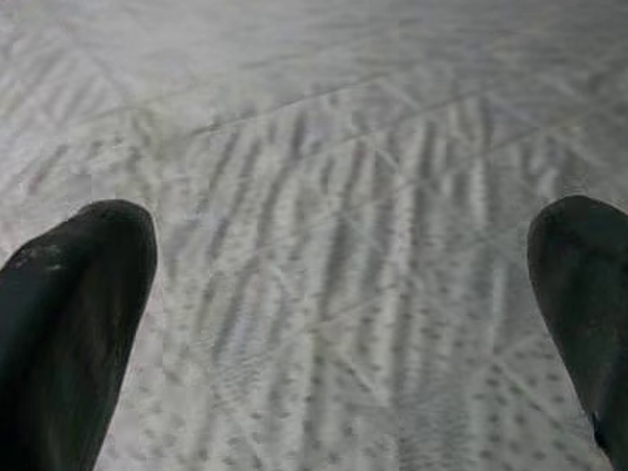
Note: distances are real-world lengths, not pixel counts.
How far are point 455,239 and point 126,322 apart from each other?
0.508 meters

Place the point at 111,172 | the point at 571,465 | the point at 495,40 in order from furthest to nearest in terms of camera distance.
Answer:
the point at 495,40
the point at 111,172
the point at 571,465

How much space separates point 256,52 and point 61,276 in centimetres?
77.7

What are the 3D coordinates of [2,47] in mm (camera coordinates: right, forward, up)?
(-434, 811, 261)

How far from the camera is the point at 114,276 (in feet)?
0.281

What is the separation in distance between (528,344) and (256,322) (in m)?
0.224

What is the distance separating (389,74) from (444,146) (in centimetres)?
15.5

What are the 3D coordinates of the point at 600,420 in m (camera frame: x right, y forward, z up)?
(0.038, 0.082, -0.025)

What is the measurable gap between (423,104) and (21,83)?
1.673 feet

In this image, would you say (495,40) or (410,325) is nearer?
(410,325)

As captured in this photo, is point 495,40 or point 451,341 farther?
point 495,40

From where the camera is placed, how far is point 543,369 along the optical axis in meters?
0.481

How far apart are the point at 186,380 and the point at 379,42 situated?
21.92 inches

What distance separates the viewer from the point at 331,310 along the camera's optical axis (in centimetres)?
51.4

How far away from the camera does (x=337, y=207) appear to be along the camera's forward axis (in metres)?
0.600

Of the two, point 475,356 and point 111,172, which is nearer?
point 475,356

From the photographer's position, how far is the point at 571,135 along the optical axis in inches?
27.18

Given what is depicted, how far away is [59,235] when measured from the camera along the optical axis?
0.081 meters

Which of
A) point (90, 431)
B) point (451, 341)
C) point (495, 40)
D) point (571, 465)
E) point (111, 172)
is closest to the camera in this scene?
point (90, 431)

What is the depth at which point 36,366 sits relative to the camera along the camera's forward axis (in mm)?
63

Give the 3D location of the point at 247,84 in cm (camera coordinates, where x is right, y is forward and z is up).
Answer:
(-8.5, 74.9, 19.1)

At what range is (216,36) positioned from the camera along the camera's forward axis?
0.835 meters

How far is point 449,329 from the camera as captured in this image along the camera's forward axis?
0.505 meters
